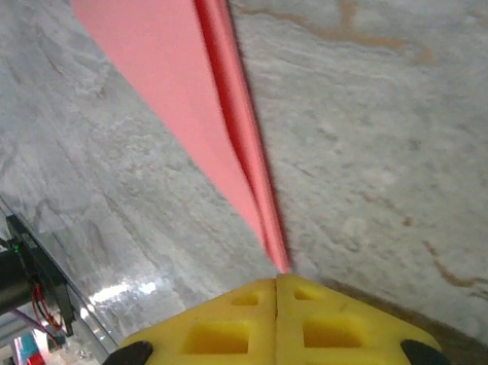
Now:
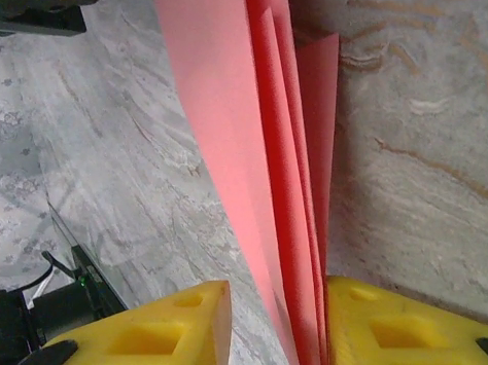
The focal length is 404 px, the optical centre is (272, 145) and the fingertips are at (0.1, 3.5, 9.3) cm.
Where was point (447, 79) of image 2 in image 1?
out of view
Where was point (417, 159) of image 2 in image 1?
[269, 16]
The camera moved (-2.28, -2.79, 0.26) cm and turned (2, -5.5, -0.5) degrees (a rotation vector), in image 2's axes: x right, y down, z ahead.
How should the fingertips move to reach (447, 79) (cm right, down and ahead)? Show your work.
In image 1: out of view, so can't triangulate
Depth ≈ 7.5 cm
Right of the camera = (x - centre x) × depth / focal length = (447 - 272) × 7.5 / 404 = 3.2 cm
Down from the camera = (y - centre y) × depth / focal length = (79 - 145) × 7.5 / 404 = -1.2 cm
From the fingertips = (right, down, depth) - fingertips = (3.2, -1.2, 7.5) - (0.1, 3.5, 9.3) = (3.1, -4.7, -1.8) cm
Is that point where the fingertips would close? no
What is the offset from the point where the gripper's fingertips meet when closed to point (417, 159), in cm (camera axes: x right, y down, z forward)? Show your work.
In image 1: (269, 16)
Lens distortion: small
With the camera's turn undone = (269, 16) rotated by (-2, 5.5, 0.5) degrees = (309, 31)
Shift in y = 31 - 159 = -128 px
Pixels from centre = 31 - 145 = -114 px
Depth = (focal length × move down - pixels from centre × move ahead) / shift = (404 × (-2.79) - (-114) × 0.26) / (-128) = (-1127.16 - (-29.64)) / (-128) = -1097.52 / (-128) = 8.6 cm
Right of the camera = (x - centre x) × depth / focal length = (417 - 272) × 8.6 / 404 = 3.1 cm
Down from the camera = (y - centre y) × depth / focal length = (159 - 145) × 8.6 / 404 = 0.3 cm
From the fingertips = (right, down, depth) - fingertips = (3.1, 0.3, 8.6) - (0.1, 3.5, 9.3) = (3.0, -3.2, -0.7) cm
Is that point where the fingertips would close? no
